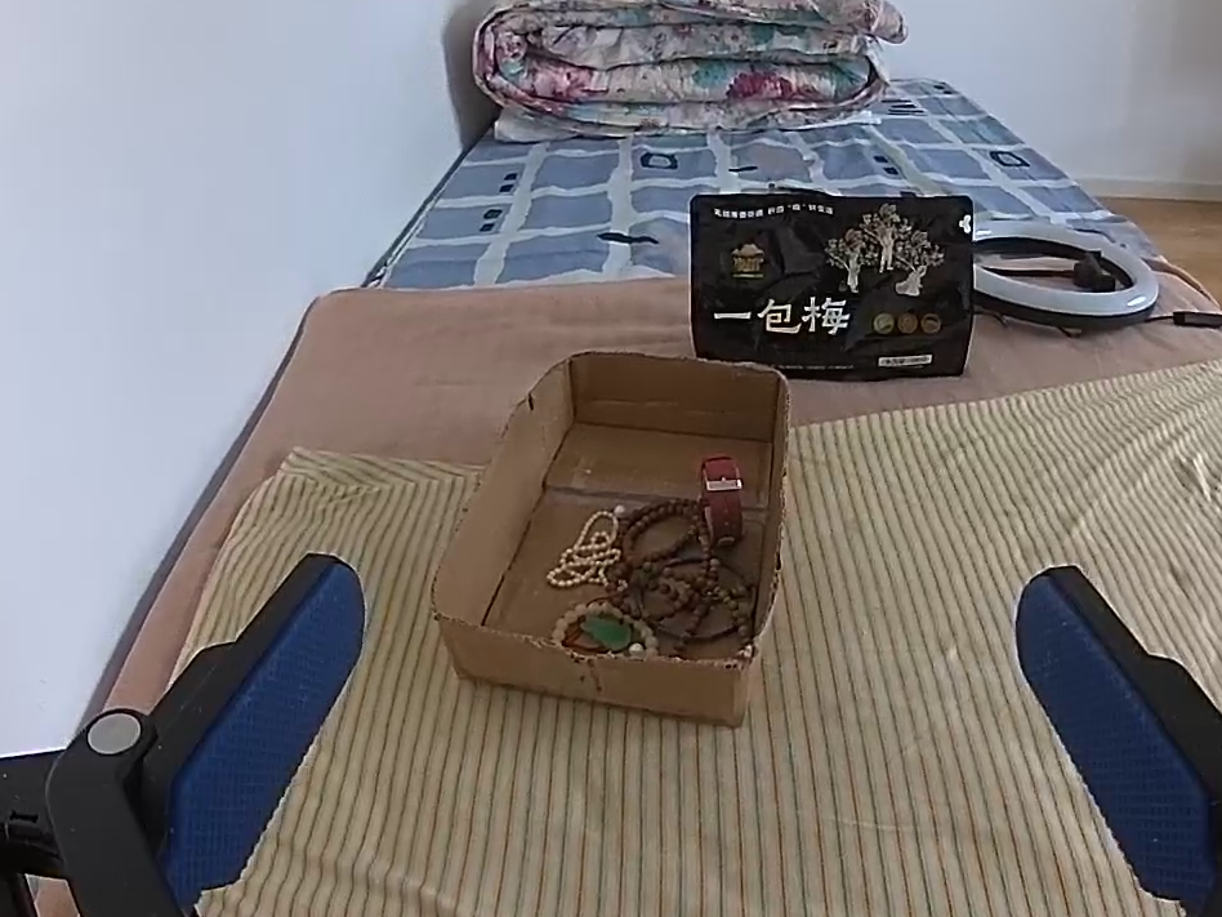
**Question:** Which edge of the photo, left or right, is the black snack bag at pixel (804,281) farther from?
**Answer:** Left

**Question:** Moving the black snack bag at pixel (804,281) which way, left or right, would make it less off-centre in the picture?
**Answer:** Left

